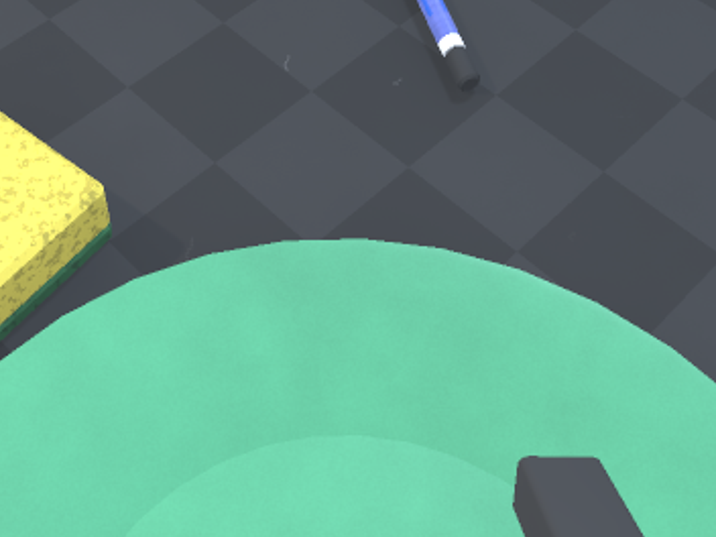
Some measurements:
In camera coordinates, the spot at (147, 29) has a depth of 0.343 m.
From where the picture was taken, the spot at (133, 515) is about 0.254 m away.
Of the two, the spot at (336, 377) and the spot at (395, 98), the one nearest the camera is the spot at (336, 377).
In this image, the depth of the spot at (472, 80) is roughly 0.335 m.
